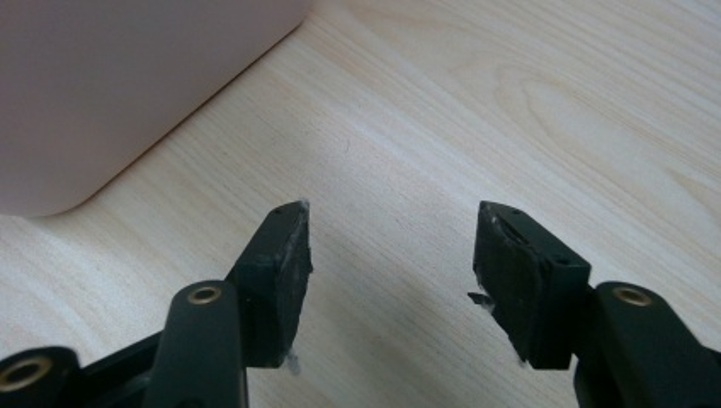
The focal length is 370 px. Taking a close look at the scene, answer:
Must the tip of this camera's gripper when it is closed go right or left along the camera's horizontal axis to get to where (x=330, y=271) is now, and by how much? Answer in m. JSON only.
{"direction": "left", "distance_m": 0.019}

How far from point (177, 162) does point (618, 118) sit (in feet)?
0.60

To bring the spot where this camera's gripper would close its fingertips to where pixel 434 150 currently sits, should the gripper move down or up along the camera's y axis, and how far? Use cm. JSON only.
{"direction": "up", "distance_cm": 3.0}

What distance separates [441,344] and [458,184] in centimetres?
5.9

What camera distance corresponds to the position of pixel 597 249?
13.6cm

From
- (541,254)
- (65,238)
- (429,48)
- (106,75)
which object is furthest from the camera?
(429,48)

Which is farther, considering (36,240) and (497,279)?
(36,240)

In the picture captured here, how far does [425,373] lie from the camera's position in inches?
4.57

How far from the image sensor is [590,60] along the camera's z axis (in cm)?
17.2

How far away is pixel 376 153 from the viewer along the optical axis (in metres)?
0.14

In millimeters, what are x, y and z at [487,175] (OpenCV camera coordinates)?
(50, -11, 144)

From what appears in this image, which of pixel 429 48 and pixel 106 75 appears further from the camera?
pixel 429 48

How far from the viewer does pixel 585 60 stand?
0.17 meters

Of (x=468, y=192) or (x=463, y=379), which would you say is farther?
(x=468, y=192)

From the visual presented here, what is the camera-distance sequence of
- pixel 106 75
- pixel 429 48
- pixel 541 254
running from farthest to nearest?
1. pixel 429 48
2. pixel 106 75
3. pixel 541 254

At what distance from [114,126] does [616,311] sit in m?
0.14

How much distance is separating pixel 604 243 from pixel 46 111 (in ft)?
0.60

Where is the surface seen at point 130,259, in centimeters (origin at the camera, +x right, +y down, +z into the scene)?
(-7.7, 1.8, 12.3)

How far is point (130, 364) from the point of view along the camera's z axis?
6.1cm

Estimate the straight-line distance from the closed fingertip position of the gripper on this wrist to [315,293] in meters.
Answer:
0.03

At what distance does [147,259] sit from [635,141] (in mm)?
197

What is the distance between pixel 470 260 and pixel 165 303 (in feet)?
0.34

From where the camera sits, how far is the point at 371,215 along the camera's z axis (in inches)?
5.31

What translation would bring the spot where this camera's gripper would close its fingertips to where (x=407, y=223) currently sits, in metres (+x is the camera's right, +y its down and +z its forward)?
(0.009, -0.002, 0.022)

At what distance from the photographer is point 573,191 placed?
5.69 inches

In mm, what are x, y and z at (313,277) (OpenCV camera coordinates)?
(-15, 25, 125)

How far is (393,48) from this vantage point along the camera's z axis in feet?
0.54
